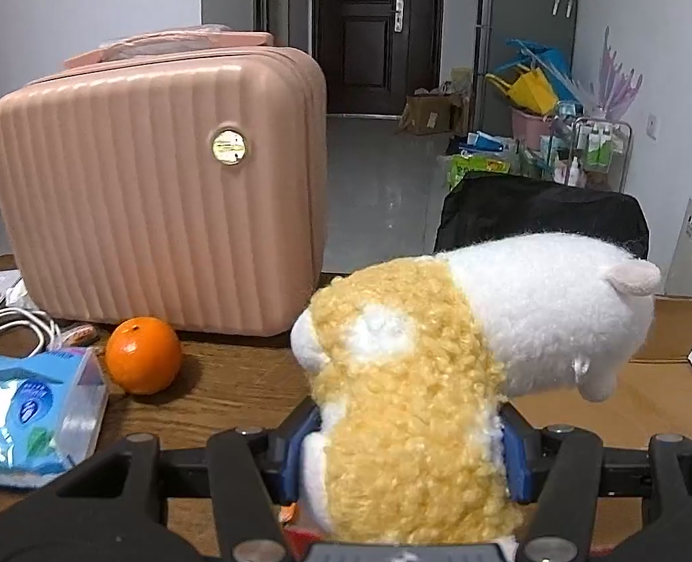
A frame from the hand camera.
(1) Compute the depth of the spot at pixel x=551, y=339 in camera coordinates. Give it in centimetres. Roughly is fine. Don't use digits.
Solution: Thirteen centimetres
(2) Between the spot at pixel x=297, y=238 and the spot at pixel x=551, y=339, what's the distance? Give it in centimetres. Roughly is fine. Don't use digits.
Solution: Twenty-eight centimetres
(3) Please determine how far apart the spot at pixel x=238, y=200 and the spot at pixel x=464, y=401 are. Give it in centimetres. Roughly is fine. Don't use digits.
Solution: Twenty-eight centimetres
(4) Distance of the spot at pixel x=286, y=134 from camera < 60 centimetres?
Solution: Yes
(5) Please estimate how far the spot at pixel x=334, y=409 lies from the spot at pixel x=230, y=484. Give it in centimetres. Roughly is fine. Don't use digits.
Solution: Four centimetres
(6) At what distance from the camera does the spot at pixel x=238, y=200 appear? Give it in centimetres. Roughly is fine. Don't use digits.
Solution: Thirty-six centimetres
